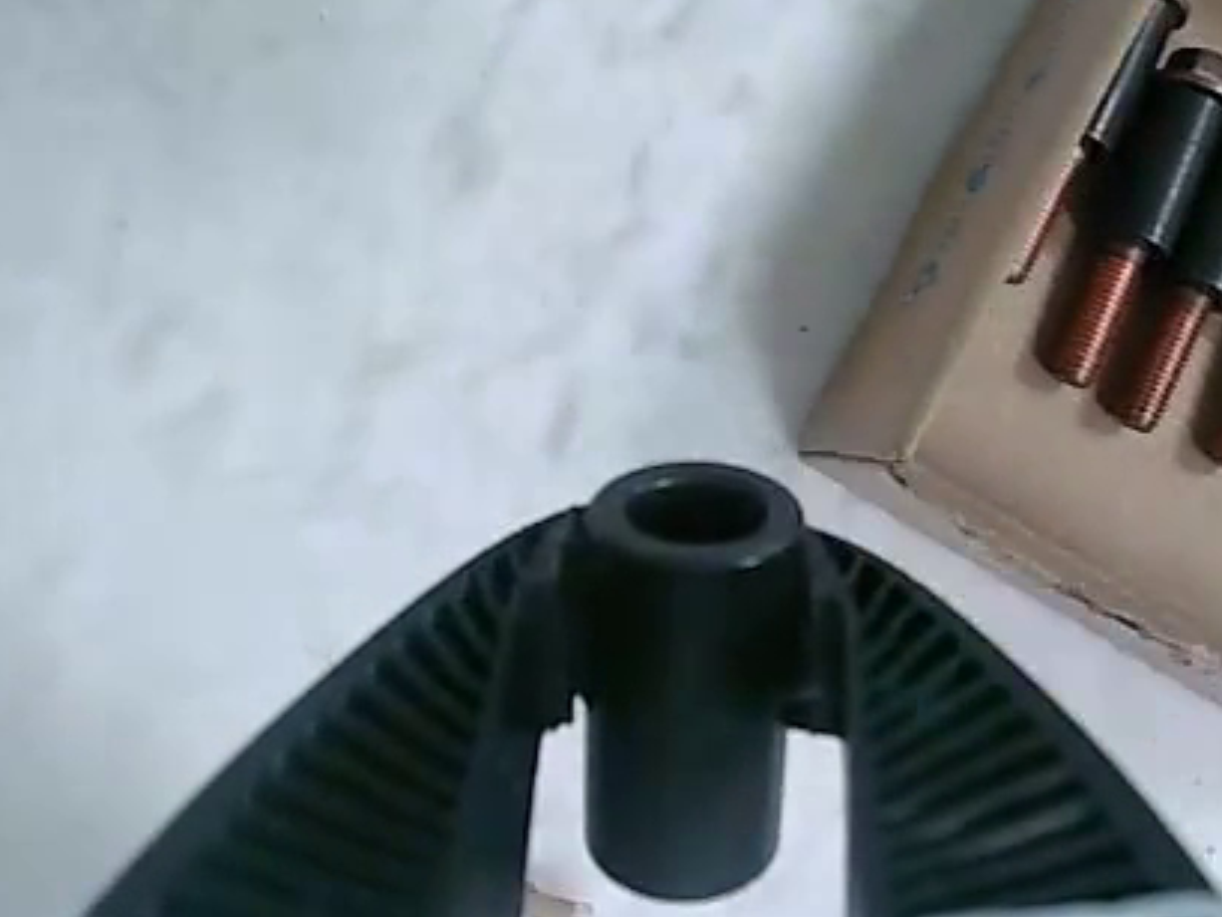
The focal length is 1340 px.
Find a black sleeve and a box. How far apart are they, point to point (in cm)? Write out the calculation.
Black sleeve: at (682, 685), depth ~ 12.0 cm
Box: at (966, 279), depth ~ 23.6 cm
Gap across the image ~ 6.1 cm
Depth gap = 23.6 - 12.0 = 11.6 cm
Distance = sqrt(gap across the image**2 + depth gap**2) = sqrt(6.1**2 + 11.6**2) = 13.1 cm
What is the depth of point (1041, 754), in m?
0.097
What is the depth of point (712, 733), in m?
0.123
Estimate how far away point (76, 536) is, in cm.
23.5
